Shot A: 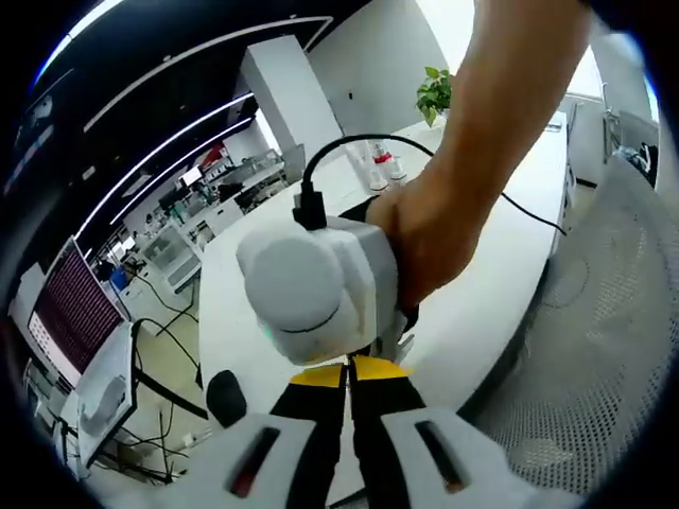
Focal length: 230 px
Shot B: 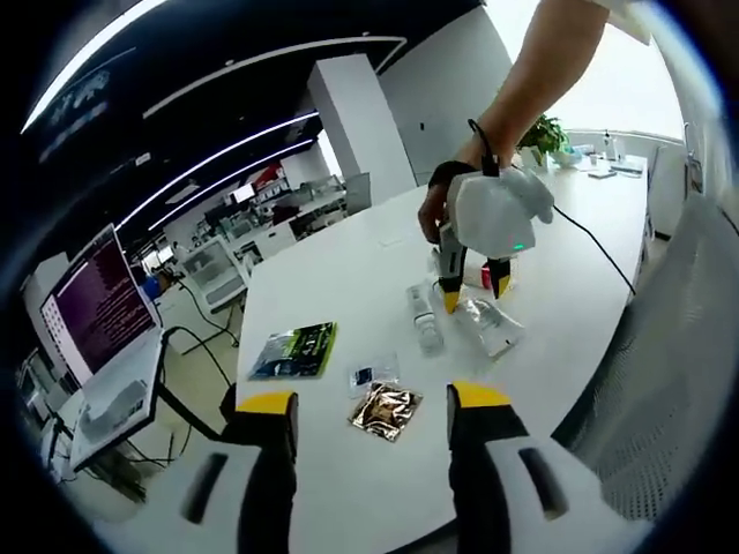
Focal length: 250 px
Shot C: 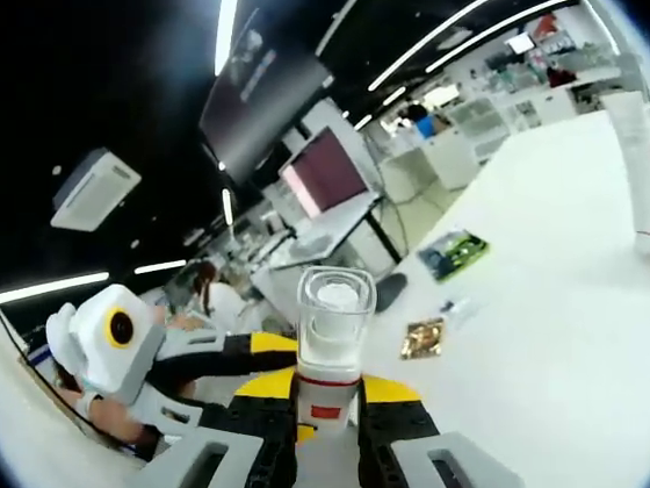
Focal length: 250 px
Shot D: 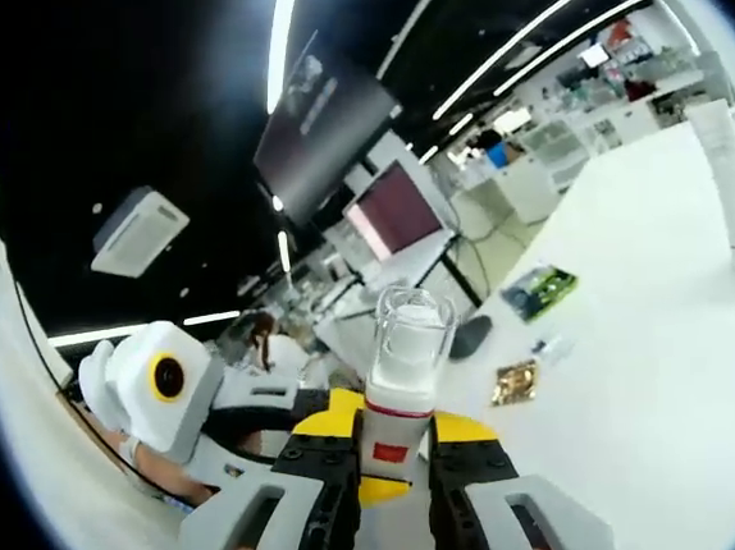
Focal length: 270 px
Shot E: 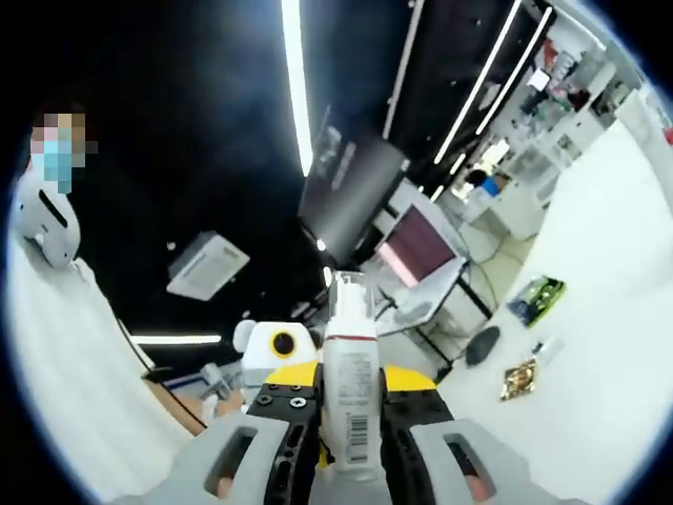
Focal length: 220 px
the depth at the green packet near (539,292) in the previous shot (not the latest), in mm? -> 398 millimetres
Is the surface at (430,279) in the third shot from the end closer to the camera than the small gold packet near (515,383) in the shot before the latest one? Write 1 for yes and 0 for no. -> 0
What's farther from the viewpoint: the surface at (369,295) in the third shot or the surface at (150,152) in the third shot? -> The surface at (150,152) in the third shot
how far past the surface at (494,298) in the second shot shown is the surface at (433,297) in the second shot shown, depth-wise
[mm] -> 60 millimetres
